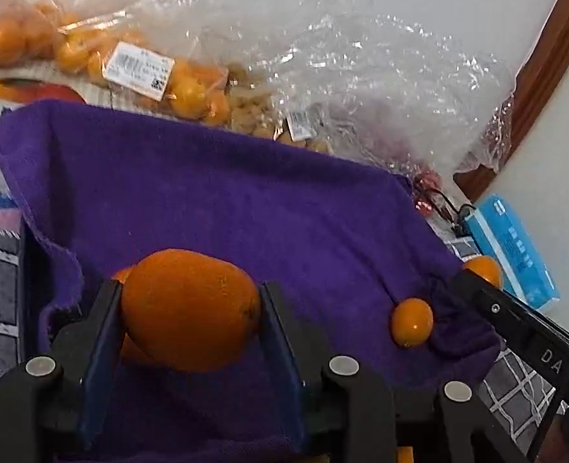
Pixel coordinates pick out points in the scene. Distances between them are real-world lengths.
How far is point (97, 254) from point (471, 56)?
0.326 meters

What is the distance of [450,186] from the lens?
2.040 ft

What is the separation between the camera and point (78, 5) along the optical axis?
27.0 cm

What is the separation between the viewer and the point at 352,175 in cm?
36.0

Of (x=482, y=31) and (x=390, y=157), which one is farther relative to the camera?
(x=482, y=31)

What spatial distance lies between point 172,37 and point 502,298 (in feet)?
1.054

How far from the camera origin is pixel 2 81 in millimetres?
228

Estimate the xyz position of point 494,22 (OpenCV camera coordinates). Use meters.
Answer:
(0.362, -0.313, 0.508)

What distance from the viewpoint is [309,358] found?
85 mm

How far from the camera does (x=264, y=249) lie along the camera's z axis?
26.1 centimetres

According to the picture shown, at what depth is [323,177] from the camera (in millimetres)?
342

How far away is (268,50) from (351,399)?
0.351m

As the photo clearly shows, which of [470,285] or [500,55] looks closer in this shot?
[470,285]

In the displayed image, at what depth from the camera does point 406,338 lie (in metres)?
0.258

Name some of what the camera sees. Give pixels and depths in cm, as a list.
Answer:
- large orange (190, 308): 10.0 cm
- purple towel (211, 195): 26.7 cm

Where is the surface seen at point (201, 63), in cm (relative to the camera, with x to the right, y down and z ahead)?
(-7.1, -15.2, 32.8)

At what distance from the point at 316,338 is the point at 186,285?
0.037m
